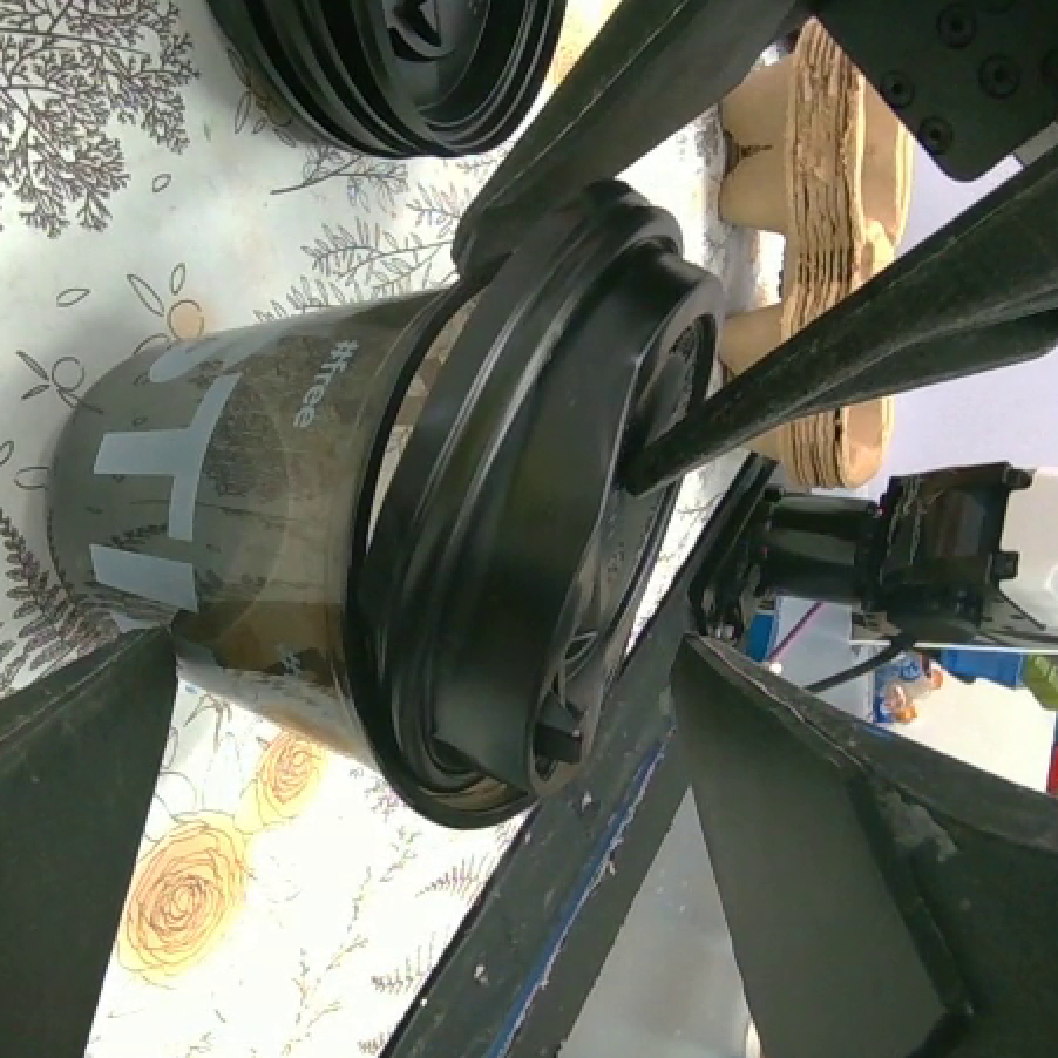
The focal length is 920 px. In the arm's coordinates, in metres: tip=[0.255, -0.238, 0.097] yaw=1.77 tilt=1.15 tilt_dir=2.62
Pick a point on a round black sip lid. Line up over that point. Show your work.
Round black sip lid: at (458, 95)
Where the gripper would land: (423, 654)
Offset right in the picture ~ 0.078 m
Offset up in the picture ~ 0.118 m
Picture right, in the arm's axes = (cos(yaw), sin(yaw)) = (cos(1.77), sin(1.77)) = (-0.198, 0.980)
Picture up, in the arm's axes = (-sin(yaw), cos(yaw)) = (-0.980, -0.198)
Move = offset right * picture right + offset up * picture up = 0.078 * (-0.198, 0.980) + 0.118 * (-0.980, -0.198) = (-0.131, 0.053) m
Goal = tip + move = (0.255, -0.238) + (-0.131, 0.053) = (0.124, -0.185) m
Distance to move = sqrt((-0.131)**2 + 0.053**2) = 0.141 m
Lined up already (within 0.02 m)? 0.141 >= 0.02, so no
